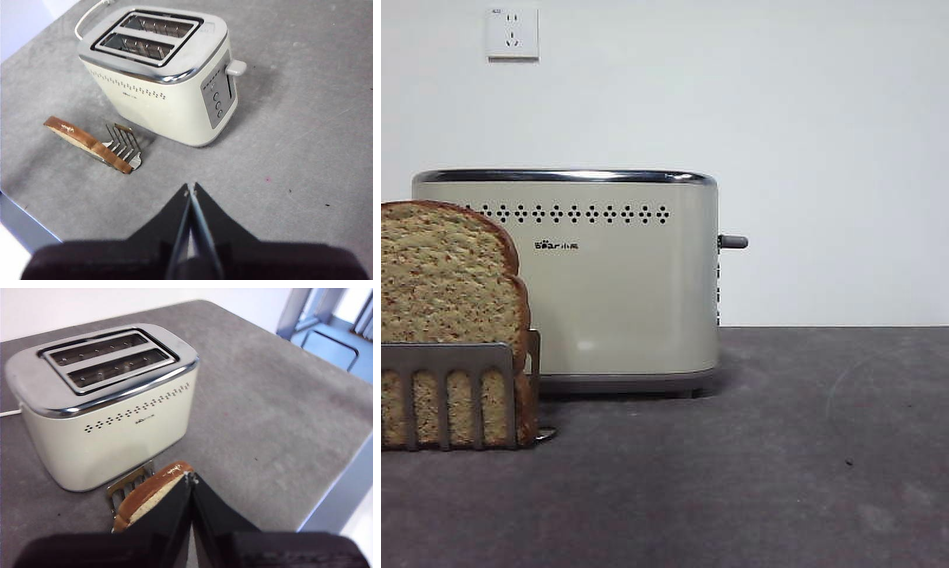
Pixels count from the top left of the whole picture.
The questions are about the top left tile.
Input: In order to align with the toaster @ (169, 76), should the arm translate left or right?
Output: Left.
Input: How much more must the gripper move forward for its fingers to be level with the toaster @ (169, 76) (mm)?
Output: 251 millimetres.
